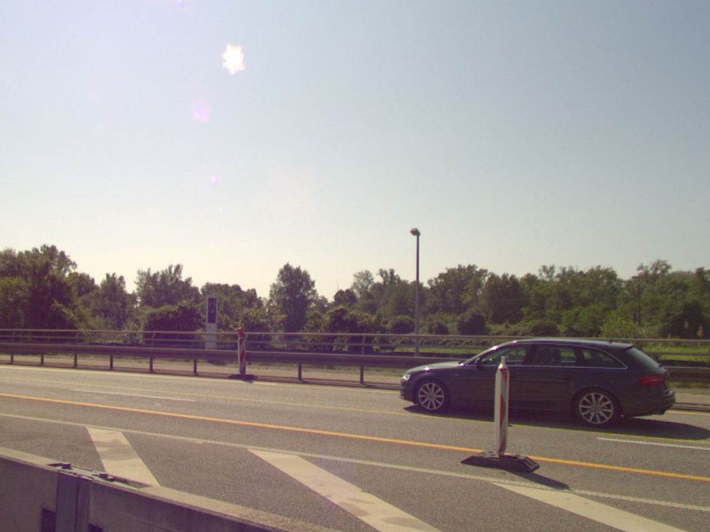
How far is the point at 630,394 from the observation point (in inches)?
454

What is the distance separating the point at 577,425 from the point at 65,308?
29640mm

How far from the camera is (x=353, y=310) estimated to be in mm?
25240

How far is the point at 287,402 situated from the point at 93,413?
13.9ft

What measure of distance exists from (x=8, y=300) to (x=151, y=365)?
12.7m

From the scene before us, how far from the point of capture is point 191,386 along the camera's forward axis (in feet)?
56.8

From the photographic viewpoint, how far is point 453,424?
11.7 meters

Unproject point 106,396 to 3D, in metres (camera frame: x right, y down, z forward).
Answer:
(-5.80, 2.95, 14.72)

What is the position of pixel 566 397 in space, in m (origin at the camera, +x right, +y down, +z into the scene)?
(3.48, 2.17, 11.96)

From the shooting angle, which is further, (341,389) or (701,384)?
(341,389)

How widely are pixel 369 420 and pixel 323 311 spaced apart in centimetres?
1267

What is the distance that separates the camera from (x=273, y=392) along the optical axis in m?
16.2

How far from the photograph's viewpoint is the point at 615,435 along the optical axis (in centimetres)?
1092

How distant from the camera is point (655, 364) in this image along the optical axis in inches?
457

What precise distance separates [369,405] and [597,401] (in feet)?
14.2

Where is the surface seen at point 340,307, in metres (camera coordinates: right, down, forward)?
(-0.60, 1.48, 24.40)

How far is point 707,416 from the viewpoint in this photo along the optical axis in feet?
36.4

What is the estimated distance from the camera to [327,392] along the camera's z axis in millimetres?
16477

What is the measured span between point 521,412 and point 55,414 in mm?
8647

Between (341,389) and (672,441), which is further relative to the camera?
(341,389)

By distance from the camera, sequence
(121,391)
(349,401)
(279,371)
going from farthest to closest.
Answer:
1. (279,371)
2. (121,391)
3. (349,401)

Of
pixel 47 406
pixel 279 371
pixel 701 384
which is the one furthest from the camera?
pixel 279 371
